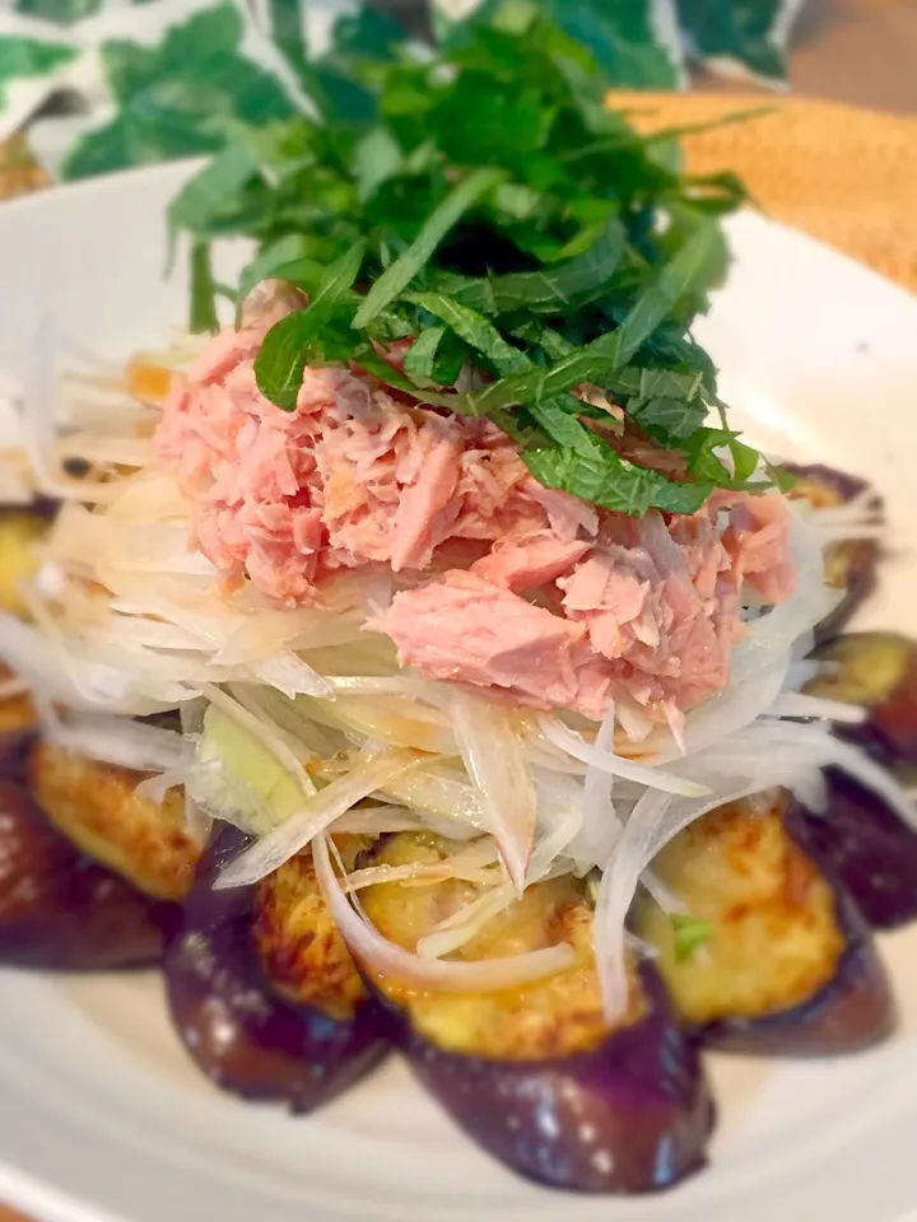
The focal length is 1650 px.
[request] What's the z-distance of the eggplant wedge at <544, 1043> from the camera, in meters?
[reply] about 0.183 meters
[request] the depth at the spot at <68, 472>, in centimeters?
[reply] about 24.2 centimeters
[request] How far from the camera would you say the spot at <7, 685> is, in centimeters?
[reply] about 21.1 centimeters
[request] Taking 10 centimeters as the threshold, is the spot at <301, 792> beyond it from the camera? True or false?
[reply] true
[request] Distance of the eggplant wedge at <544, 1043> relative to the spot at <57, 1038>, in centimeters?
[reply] about 5.5 centimeters
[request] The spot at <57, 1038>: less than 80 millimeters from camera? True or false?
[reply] false
